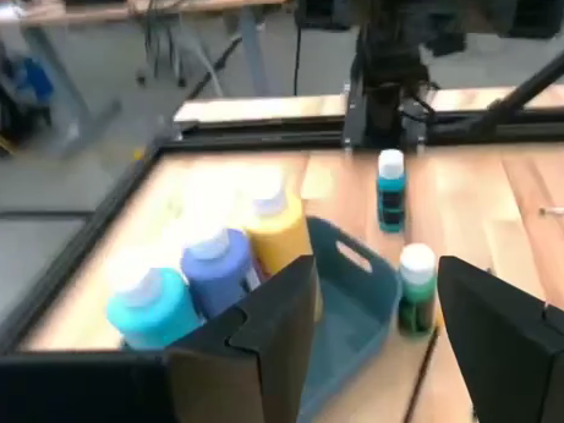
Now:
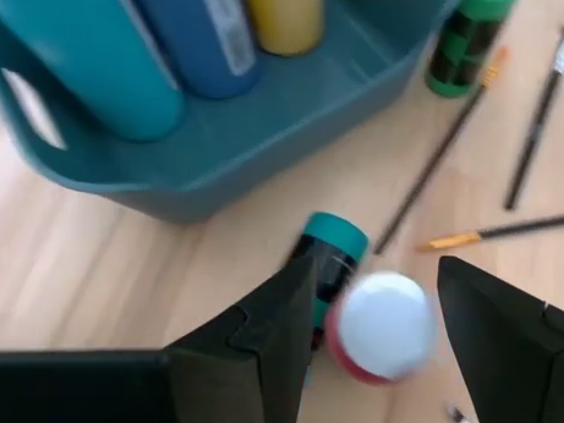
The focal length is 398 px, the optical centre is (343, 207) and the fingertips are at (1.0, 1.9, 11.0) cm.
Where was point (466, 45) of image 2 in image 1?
[415, 311]
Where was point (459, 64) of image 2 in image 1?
[415, 321]
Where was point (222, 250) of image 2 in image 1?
out of view
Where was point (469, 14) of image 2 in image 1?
[410, 298]
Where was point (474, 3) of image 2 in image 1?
[411, 293]
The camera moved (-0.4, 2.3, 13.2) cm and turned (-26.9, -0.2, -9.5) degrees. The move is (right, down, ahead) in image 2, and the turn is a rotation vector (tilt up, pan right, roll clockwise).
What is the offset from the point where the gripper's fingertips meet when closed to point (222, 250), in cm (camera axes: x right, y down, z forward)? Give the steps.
Match in image 1: out of view, so can't triangulate
Depth ≈ 21.2 cm
Right of the camera = (x - centre x) · depth / focal length = (222 - 343) · 21.2 / 398 = -6.4 cm
Down from the camera = (y - centre y) · depth / focal length = (250 - 207) · 21.2 / 398 = 2.3 cm
From the fingertips = (right, down, depth) - fingertips = (-6.4, 2.3, 21.2) - (1.0, 1.9, 11.0) = (-7.4, 0.4, 10.2) cm
Is that point where the fingertips would close? no
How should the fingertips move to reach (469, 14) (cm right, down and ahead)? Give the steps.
Match in image 1: (410, 298)
Lens distortion: small
Without the rotation = (410, 298) rotated by (26.9, 0.2, 9.5) degrees = (411, 119)
Parallax in y = 119 - 14 = 105 px
Pixels from centre = 119 - 207 = -88 px
Depth = (focal length · move down - pixels from centre · move ahead) / parallax = (398 · 2.3 - (-88) · 13.2) / 105 = (915.4 - (-1161.6)) / 105 = 2077 / 105 = 19.8 cm
Right of the camera = (x - centre x) · depth / focal length = (469 - 343) · 19.8 / 398 = 6.3 cm
Down from the camera = (y - centre y) · depth / focal length = (14 - 207) · 19.8 / 398 = -9.6 cm
From the fingertips = (right, down, depth) - fingertips = (6.3, -9.6, 19.8) - (1.0, 1.9, 11.0) = (5.3, -11.5, 8.8) cm
Is that point where the fingertips would close? no
